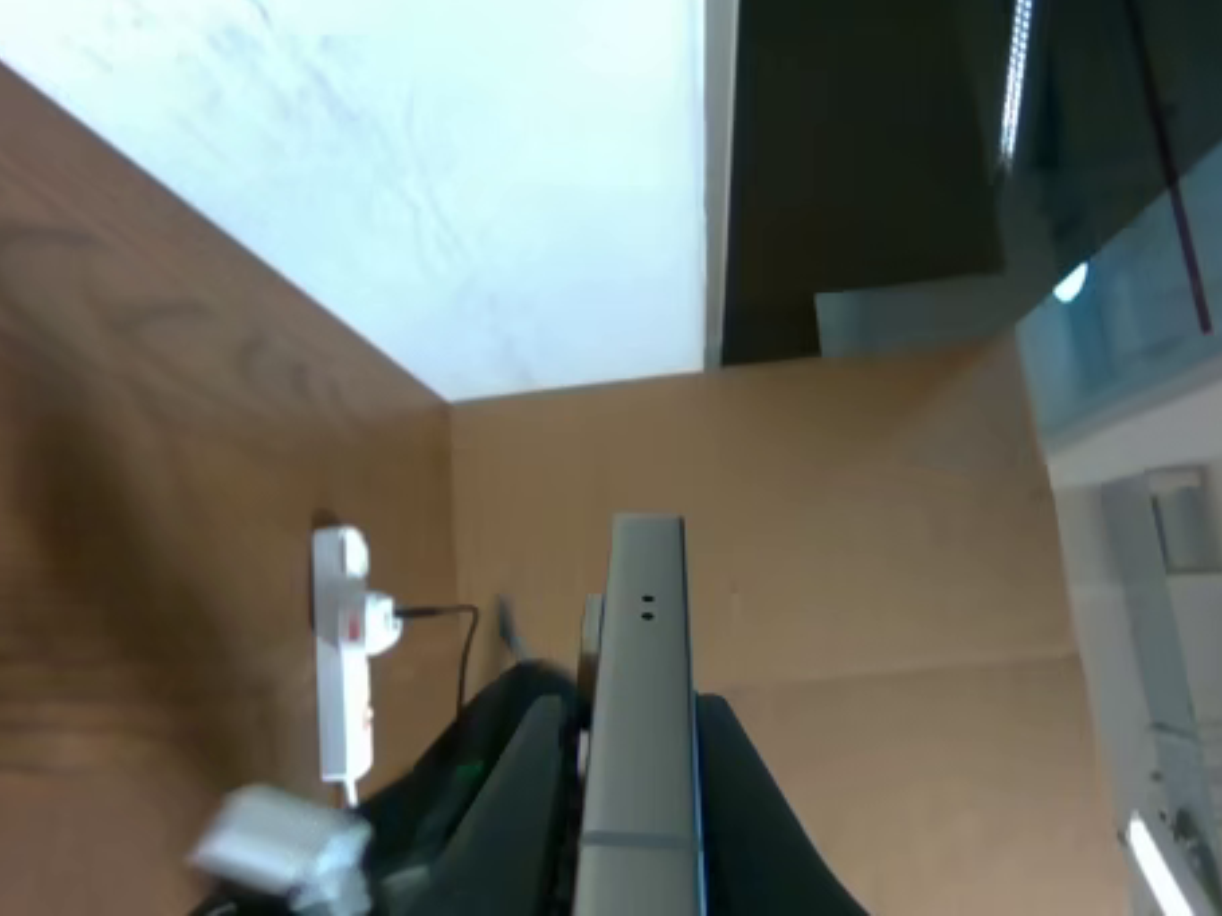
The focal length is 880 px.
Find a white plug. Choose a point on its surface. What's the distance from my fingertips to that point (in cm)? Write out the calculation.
Where the fingertips would meet: pixel (626, 741), depth ≈ 9.5 cm
White plug: pixel (355, 621), depth ≈ 70.4 cm
Ahead = object depth - fingertip depth = 70.4 - 9.5 = 60.9 cm
Right of the fingertips ≈ -22.5 cm
Down from the fingertips ≈ 11.9 cm
Distance = sqrt(ahead^2 + right^2 + down^2) = sqrt(60.9^2 + (-22.5)^2 + 11.9^2) = 66.0 cm
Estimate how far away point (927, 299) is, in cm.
113.6
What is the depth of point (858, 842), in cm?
102.8
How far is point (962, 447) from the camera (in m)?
1.10
